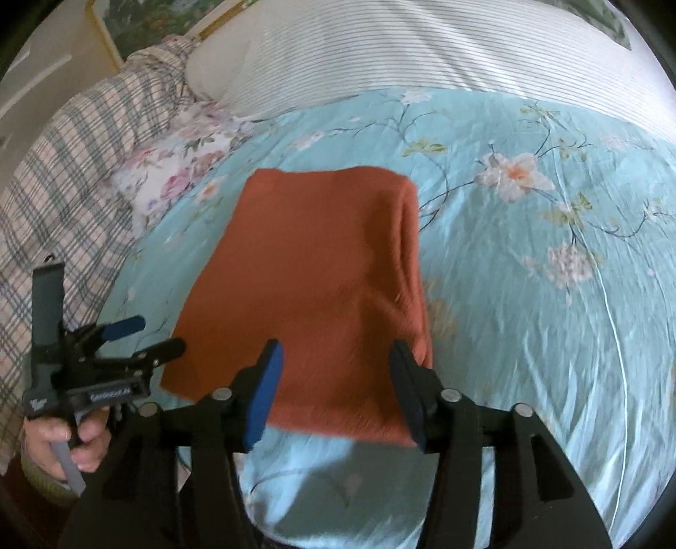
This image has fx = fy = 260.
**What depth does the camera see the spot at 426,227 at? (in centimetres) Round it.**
26

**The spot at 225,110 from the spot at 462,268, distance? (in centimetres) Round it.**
77

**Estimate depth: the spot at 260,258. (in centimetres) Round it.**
24

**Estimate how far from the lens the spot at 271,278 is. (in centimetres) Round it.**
22

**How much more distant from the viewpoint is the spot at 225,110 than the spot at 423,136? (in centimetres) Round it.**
25

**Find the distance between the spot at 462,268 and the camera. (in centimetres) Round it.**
21

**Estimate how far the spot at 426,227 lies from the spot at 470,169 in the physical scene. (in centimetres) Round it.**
12

